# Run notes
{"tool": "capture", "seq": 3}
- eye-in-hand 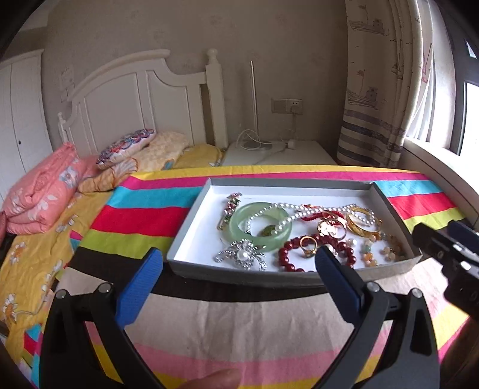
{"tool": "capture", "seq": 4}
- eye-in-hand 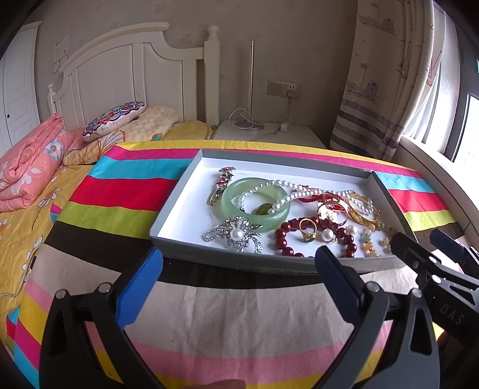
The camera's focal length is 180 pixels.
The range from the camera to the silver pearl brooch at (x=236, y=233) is sixteen centimetres.
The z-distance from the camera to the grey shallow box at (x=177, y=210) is twenty centimetres.
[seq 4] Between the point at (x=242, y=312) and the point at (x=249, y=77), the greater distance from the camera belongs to the point at (x=249, y=77).
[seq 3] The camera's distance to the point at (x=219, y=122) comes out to ninety-six centimetres.
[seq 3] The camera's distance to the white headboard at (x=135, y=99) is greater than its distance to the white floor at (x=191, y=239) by sixty-eight centimetres.
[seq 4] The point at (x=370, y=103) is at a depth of fifty-five centimetres.
